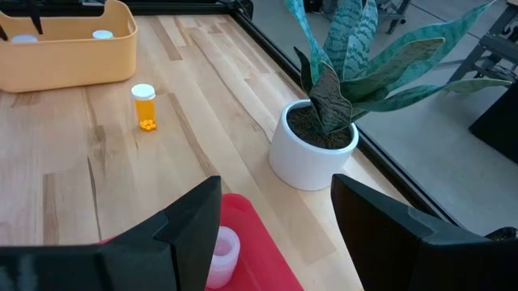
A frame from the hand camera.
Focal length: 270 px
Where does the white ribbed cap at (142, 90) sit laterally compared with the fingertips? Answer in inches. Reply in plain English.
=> The sideways correction needed to align the end effector with the white ribbed cap at (142, 90) is 6 in to the left.
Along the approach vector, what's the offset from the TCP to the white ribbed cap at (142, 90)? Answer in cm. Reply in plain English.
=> The fingertips would come level with the white ribbed cap at (142, 90) after a forward move of 23 cm.
